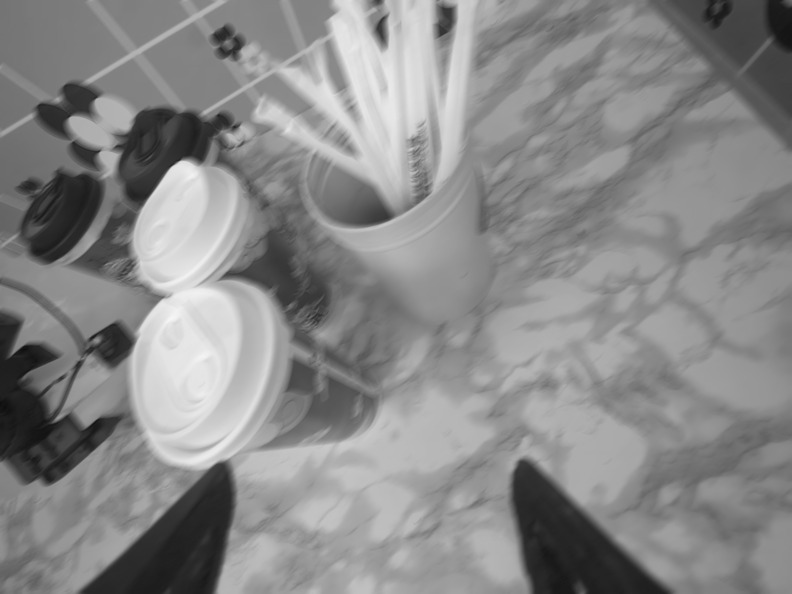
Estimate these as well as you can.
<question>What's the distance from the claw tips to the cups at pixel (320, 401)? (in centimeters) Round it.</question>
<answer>10</answer>
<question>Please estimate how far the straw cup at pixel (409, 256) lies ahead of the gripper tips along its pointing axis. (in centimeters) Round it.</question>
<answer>13</answer>
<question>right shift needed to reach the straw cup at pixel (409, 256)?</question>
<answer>Yes</answer>
